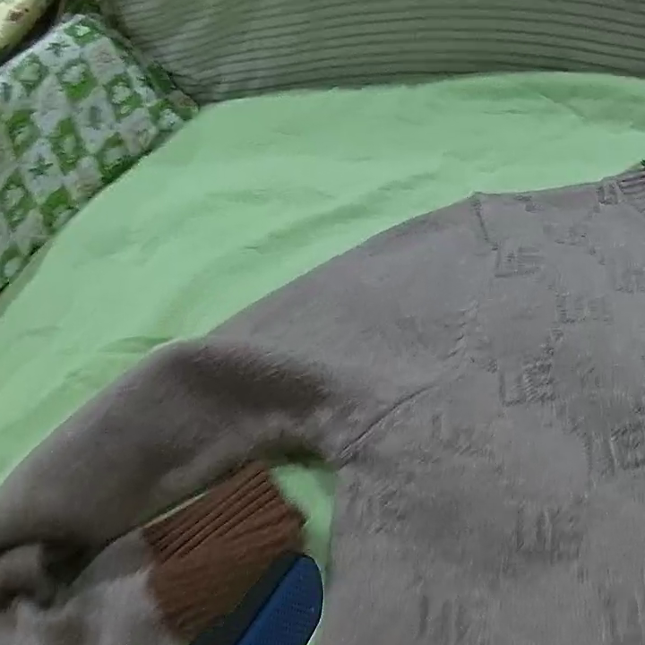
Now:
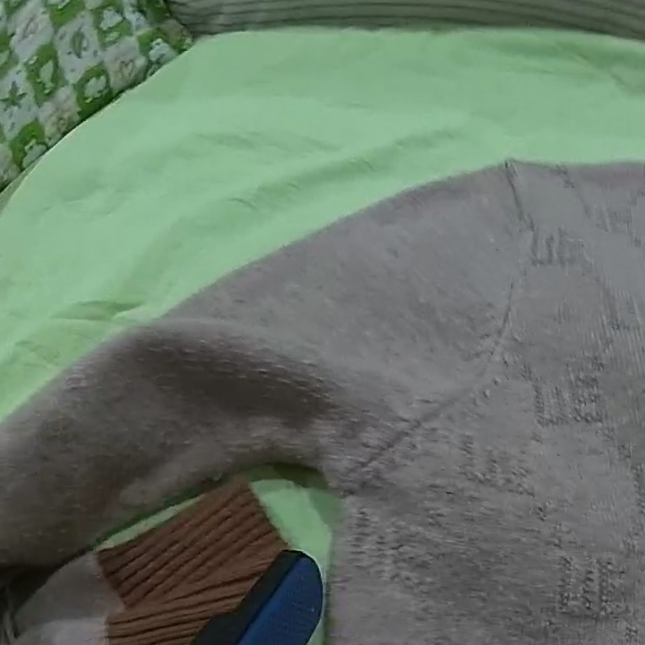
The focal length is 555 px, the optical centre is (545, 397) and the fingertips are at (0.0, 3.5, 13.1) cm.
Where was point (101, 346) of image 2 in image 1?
[142, 364]
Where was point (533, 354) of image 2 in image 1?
[498, 350]
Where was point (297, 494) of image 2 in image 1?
[304, 474]
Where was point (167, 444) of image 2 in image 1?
[199, 438]
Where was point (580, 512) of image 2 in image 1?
[535, 471]
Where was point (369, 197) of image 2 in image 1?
[361, 236]
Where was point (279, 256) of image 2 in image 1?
[287, 290]
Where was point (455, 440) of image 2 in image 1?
[427, 415]
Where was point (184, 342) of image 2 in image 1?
[211, 354]
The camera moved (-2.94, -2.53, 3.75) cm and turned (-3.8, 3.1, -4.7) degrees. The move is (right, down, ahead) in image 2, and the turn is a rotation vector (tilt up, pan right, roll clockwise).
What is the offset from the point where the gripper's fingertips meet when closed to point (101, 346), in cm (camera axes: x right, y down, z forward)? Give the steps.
In image 1: (142, 364)
Lens distortion: too large to triangulate
Estimated depth ≈ 14.9 cm
Right of the camera ≈ -15.7 cm
Down from the camera ≈ -1.8 cm
Offset = (right, down, depth) − fingertips = (-15.7, -1.8, 14.9) − (0.0, 3.5, 13.1) = (-15.7, -5.3, 1.8) cm
Is that point where the fingertips would close? no
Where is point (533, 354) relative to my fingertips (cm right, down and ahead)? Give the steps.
In image 1: (498, 350)
Lens distortion: small
Without the rotation = (498, 350) rotated by (3.8, -3.1, 4.7) degrees = (473, 307)
Shift in x = 473 − 533 = -60 px
Pixels from centre = 473 − 545 = -72 px
Depth = (focal length × move right − pixels from centre × move ahead) ÷ shift = (555 × (-2.94) − (-72) × 3.75) ÷ (-60) = (-1631.7 − (-270)) ÷ (-60) = -1361.7 ÷ (-60) = 22.7 cm
Right of the camera = (x − centre x) × depth ÷ focal length = (533 − 545) × 22.7 ÷ 555 = -0.5 cm
Down from the camera = (y − centre y) × depth ÷ focal length = (354 − 397) × 22.7 ÷ 555 = -1.8 cm
Offset = (right, down, depth) − fingertips = (-0.5, -1.8, 22.7) − (0.0, 3.5, 13.1) = (-0.5, -5.3, 9.6) cm
Is that point where the fingertips would close? no
